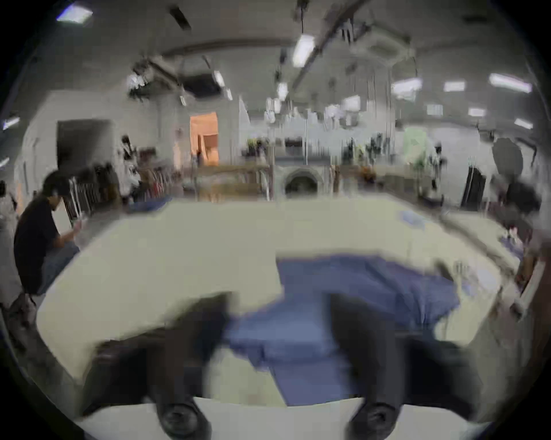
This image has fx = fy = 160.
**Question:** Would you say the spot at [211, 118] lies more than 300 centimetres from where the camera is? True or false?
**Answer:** true

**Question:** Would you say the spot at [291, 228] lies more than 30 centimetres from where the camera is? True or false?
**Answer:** true

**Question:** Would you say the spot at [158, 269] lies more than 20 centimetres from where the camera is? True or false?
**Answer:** true

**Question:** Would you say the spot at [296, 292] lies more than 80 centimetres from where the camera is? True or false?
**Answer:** false

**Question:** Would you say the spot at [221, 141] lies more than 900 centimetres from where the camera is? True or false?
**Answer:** false

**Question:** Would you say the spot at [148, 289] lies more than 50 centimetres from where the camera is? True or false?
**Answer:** false

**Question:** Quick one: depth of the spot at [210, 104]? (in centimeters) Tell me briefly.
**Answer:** Roughly 482.6 centimetres.

